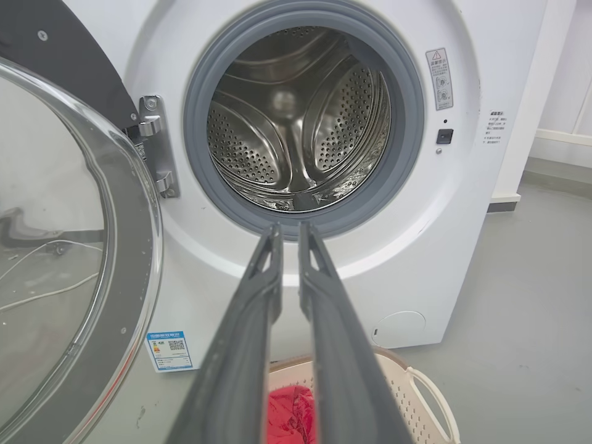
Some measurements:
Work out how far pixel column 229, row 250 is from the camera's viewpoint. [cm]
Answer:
50.3
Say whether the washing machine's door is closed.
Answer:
No, it's open
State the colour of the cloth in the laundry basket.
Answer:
The cloth is red.
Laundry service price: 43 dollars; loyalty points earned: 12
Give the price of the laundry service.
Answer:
43 dollars
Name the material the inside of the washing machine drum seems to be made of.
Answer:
Shiny metal
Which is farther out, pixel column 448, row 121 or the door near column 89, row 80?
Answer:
pixel column 448, row 121
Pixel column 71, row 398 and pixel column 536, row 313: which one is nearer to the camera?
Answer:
pixel column 71, row 398
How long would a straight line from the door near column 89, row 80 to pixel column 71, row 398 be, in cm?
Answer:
29.6
